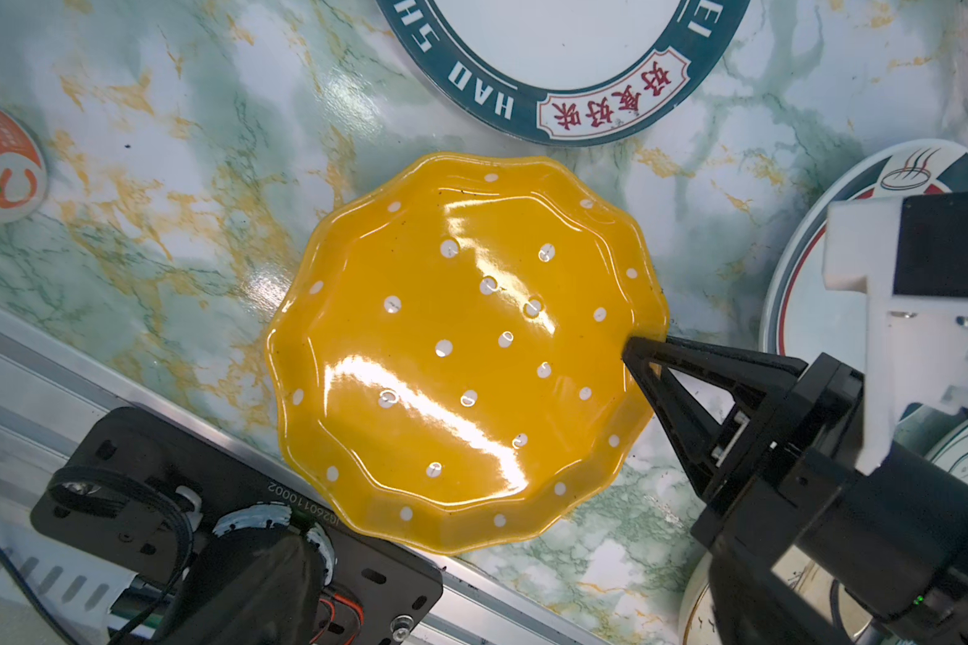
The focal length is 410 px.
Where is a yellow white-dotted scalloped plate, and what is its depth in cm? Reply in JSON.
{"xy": [465, 411], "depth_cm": 23.0}
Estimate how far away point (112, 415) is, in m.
0.193
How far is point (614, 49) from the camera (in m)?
0.200
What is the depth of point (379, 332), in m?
0.206
